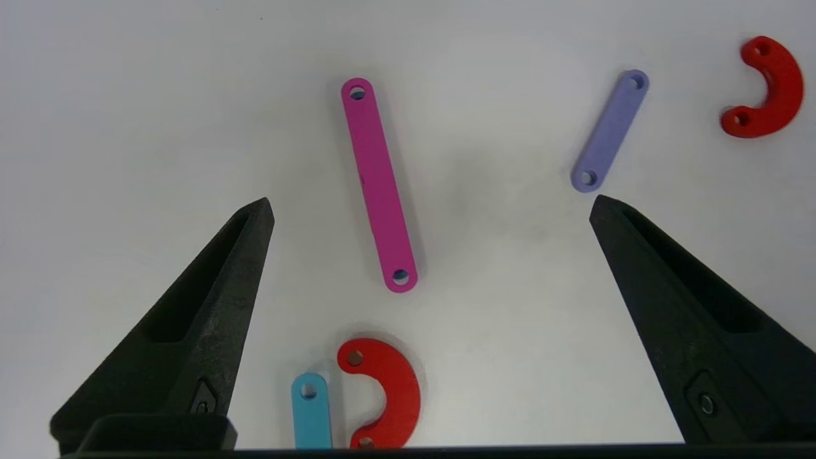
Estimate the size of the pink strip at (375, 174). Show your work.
True size ~ 13.1 cm
Endpoints: (353, 78), (403, 291)
Size in the image = sqrt((403 - 353)**2 + (291 - 78)**2) = 219 px
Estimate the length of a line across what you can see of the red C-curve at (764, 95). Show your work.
True size ~ 6.6 cm
Endpoints: (753, 137), (780, 44)
Size in the image = sqrt((780 - 753)**2 + (137 - 44)**2) = 97 px
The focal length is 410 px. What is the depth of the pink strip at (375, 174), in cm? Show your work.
Depth = focal length * true size / size in the image = 410 * 13.1 / 219 = 24.5 cm
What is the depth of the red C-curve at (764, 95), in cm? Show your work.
Depth = focal length * true size / size in the image = 410 * 6.6 / 97 = 27.9 cm
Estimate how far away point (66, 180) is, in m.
0.248
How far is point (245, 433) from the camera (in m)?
0.239
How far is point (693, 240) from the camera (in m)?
0.261
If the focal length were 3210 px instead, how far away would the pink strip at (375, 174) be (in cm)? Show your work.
Depth = focal length * true size / size in the image = 3210 * 13.1 / 219 = 192.0 cm
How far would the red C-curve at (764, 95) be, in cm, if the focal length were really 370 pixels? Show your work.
Depth = focal length * true size / size in the image = 370 * 6.6 / 97 = 25.2 cm
